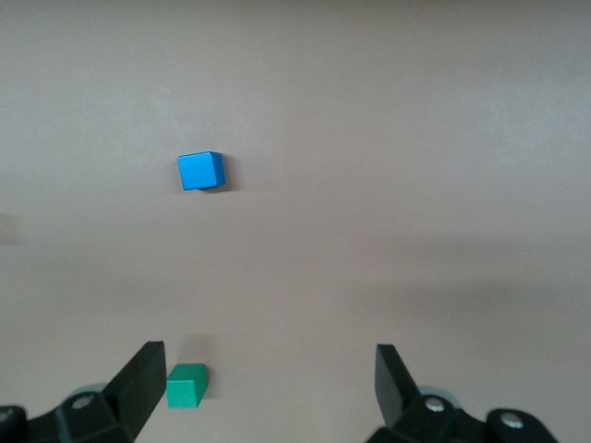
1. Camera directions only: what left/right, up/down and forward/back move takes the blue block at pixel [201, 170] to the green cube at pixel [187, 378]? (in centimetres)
left: 3.9, then down: 32.0, then forward: 6.2
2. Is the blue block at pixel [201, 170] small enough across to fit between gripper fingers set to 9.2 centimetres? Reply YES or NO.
YES
